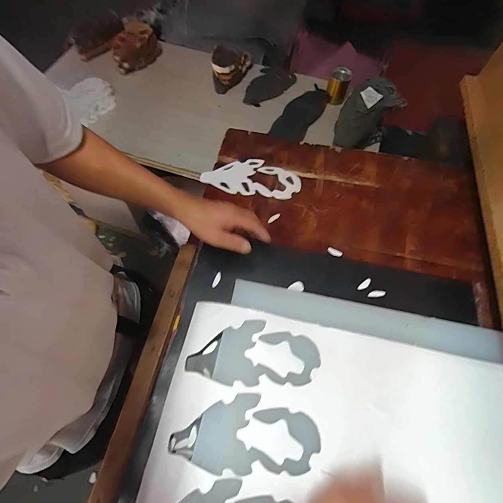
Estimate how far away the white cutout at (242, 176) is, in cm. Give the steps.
Edges: (200, 174), (301, 185)
True span ≈ 24.0 cm
Span in pixels = √((301 - 200)² + (185 - 174)²) = 102 px
Focal length ≈ 310 px
Depth = focal length · true span / span in pixels = 310 · 24.0 / 102 = 72.9 cm
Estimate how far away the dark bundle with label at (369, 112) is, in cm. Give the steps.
Edges: (392, 83), (332, 145)
True span ≈ 25.5 cm
Span in pixels = √((392 - 332)² + (145 - 83)²) = 86 px
Depth = focal length · true span / span in pixels = 310 · 25.5 / 86 = 91.9 cm
